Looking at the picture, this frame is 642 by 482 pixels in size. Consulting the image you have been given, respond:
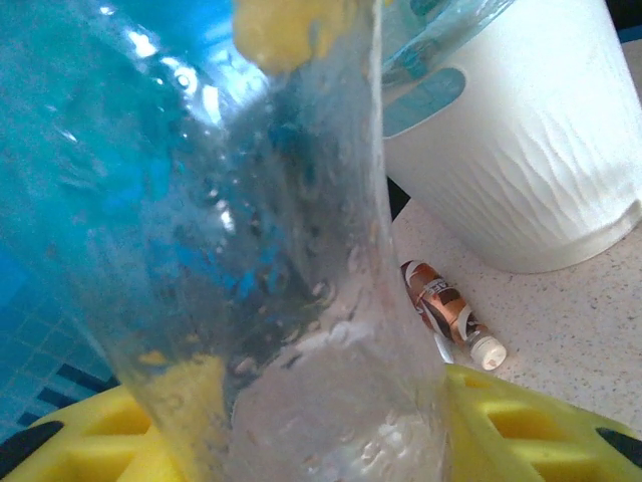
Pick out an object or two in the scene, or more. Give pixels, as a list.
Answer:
- clear bottle [301,301]

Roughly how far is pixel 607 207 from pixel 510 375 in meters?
0.20

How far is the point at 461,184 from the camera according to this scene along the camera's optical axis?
38.5cm

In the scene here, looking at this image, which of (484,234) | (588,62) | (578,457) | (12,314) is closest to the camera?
(578,457)

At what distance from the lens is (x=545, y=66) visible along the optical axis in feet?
0.99

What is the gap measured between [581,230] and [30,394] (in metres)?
0.74

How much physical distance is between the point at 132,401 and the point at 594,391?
1.261ft

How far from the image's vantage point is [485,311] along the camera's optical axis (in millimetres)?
456

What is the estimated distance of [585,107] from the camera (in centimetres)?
33.1

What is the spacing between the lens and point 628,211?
15.62 inches

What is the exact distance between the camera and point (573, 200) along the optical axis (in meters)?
0.38

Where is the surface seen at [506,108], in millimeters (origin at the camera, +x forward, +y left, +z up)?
(317, -152, 108)

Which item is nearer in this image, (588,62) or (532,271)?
(588,62)

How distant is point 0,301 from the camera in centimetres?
52.0

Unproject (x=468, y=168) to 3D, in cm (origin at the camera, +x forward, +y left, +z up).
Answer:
(36.6, -13.9, 6.8)

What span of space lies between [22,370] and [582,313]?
2.316 feet

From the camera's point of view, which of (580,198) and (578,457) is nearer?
(578,457)

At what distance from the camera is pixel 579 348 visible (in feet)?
1.17
